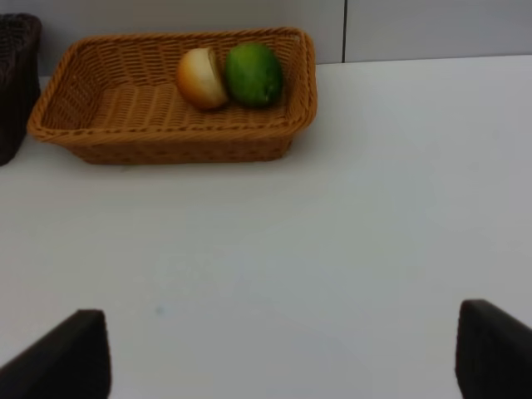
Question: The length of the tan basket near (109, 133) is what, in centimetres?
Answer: 27.8 centimetres

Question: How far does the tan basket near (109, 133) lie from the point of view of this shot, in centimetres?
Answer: 46.5 centimetres

